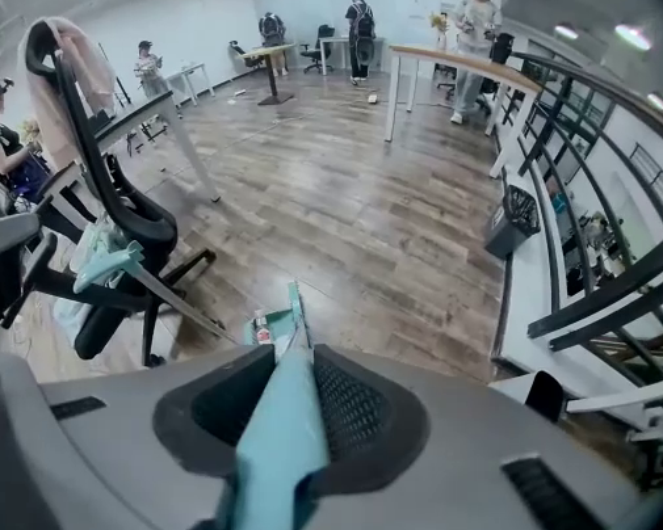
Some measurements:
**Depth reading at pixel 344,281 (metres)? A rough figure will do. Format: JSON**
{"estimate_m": 0.94}

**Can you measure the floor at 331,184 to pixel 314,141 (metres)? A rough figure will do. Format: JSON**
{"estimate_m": 0.64}

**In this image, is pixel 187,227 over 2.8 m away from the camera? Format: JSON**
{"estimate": false}

